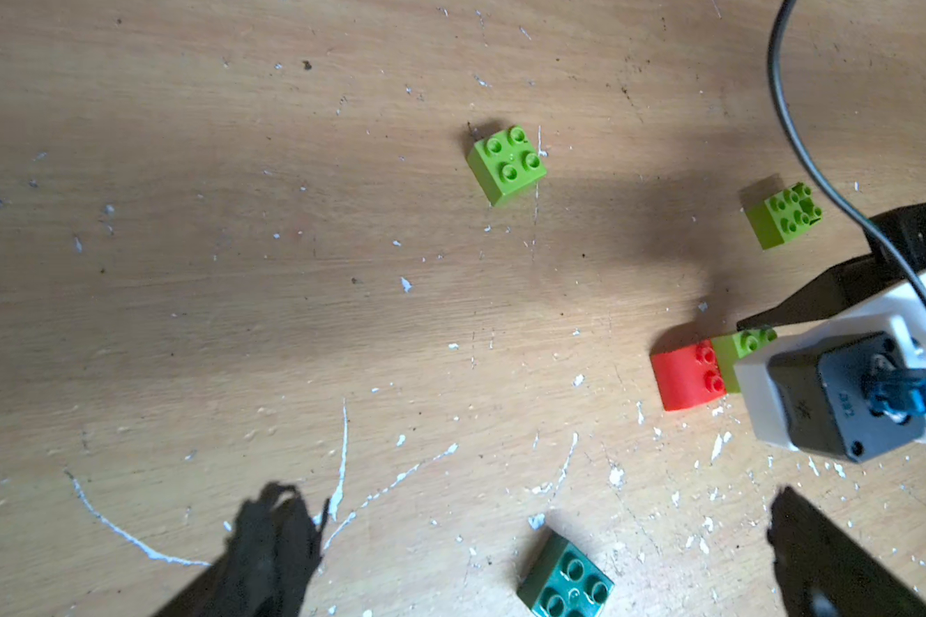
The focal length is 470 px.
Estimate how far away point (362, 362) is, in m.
0.228
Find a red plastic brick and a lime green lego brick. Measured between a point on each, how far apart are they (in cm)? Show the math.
Red plastic brick: at (687, 371), depth ≈ 28.1 cm
Lime green lego brick: at (505, 164), depth ≈ 26.2 cm
Difference across the image ≈ 15.5 cm
Depth difference = 28.1 - 26.2 = 1.9 cm
Straight-line distance = sqrt(difference across the image^2 + depth difference^2) = sqrt(15.5^2 + 1.9^2) = 15.6 cm
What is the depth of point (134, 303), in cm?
20.1
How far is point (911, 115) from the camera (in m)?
0.467
